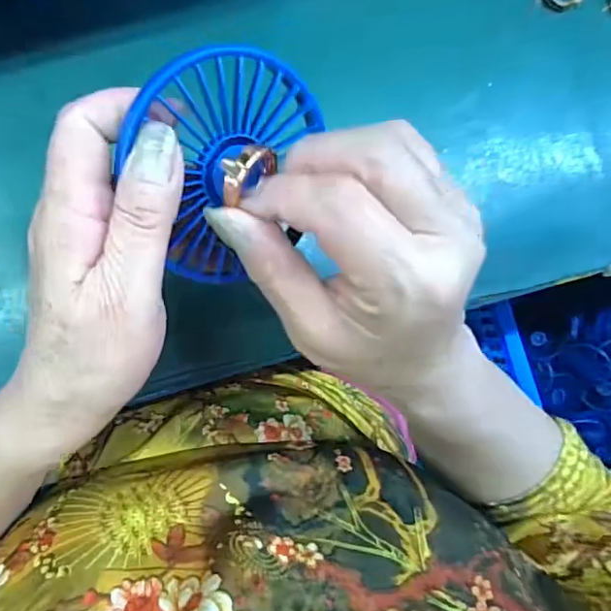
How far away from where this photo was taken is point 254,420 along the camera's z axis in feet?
1.17

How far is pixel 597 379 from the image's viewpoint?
3.717ft

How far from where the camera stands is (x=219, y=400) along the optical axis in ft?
1.19

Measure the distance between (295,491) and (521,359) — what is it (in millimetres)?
568

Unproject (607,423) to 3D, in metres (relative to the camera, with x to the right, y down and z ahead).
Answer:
(0.565, 0.230, 1.174)

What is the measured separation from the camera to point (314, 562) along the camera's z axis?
0.745 ft

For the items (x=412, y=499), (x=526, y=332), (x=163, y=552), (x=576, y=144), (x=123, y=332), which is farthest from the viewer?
(x=526, y=332)

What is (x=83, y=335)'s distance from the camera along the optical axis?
172mm

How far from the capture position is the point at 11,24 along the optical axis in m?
0.32

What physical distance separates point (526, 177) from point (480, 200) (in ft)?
0.10

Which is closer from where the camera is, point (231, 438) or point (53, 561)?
point (53, 561)

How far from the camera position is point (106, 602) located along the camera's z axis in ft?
0.64

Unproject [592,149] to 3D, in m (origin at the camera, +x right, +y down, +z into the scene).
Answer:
(0.173, -0.097, 0.378)

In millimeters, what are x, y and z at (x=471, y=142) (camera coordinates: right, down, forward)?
(97, -101, 358)

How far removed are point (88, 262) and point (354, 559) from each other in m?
0.16

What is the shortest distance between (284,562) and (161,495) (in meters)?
0.07

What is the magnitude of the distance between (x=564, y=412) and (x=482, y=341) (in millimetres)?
446

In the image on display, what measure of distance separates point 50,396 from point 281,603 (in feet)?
0.39

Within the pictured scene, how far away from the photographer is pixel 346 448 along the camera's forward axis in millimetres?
288

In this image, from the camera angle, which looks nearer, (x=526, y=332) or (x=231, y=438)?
(x=231, y=438)

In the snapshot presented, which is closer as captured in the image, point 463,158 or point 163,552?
point 163,552

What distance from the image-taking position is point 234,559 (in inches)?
8.42

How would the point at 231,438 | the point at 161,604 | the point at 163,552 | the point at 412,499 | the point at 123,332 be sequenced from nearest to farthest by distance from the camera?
the point at 123,332
the point at 161,604
the point at 163,552
the point at 412,499
the point at 231,438
